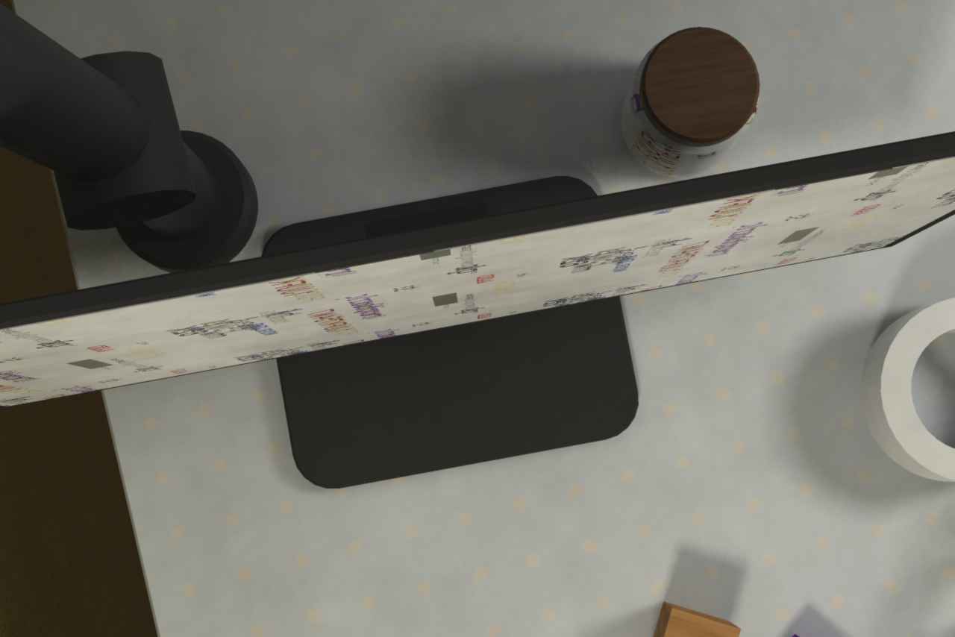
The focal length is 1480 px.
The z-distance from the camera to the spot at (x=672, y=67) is 854mm.
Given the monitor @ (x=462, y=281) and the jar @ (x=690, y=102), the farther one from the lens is the jar.
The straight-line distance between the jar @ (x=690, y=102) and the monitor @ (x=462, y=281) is 261mm.
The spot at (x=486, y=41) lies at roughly 958mm from the camera.
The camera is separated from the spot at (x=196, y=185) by 838mm.
